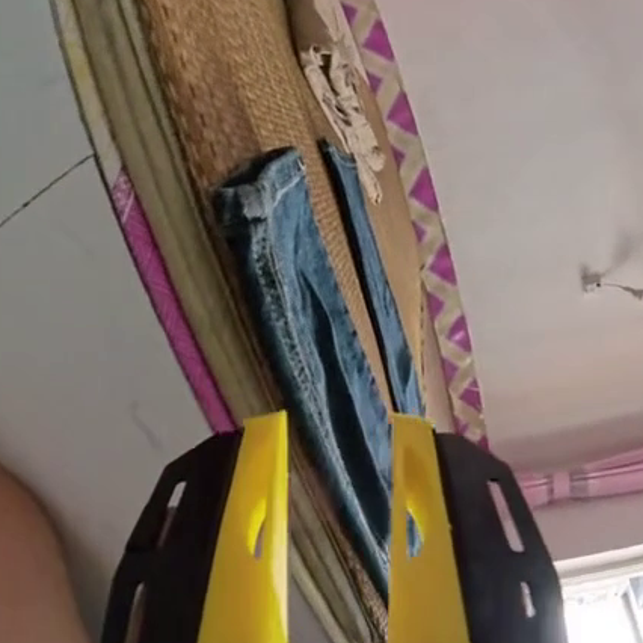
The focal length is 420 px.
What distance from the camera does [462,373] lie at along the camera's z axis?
3.733 metres

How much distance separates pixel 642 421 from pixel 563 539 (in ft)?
4.927

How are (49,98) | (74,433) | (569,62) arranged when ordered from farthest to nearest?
(569,62) → (74,433) → (49,98)

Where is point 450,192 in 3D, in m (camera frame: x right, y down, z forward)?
(0.991, -1.041, 3.230)

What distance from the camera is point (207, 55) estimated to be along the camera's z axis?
420 mm

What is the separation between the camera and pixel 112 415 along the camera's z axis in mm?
437

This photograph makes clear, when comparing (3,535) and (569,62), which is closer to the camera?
(3,535)

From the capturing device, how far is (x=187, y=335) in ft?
1.268

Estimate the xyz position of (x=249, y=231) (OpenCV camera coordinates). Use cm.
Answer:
(-6.1, -7.8, 36.3)

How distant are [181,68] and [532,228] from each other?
3382 mm

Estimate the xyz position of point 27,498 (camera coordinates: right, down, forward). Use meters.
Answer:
(-0.475, 0.254, 0.543)

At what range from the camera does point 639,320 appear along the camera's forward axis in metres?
3.174

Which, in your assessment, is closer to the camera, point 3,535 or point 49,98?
point 49,98

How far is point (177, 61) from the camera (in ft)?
1.184

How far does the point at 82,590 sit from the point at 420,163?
10.825 ft

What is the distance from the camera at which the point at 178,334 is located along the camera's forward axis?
38.5 cm

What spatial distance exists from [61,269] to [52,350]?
0.101 meters

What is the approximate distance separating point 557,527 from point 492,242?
2607mm

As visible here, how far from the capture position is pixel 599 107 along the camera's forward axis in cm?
269.6

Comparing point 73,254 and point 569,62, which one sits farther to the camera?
point 569,62

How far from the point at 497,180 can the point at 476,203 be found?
9.73 inches

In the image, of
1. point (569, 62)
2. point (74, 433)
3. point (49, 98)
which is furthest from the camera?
point (569, 62)

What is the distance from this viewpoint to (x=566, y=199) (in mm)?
3026
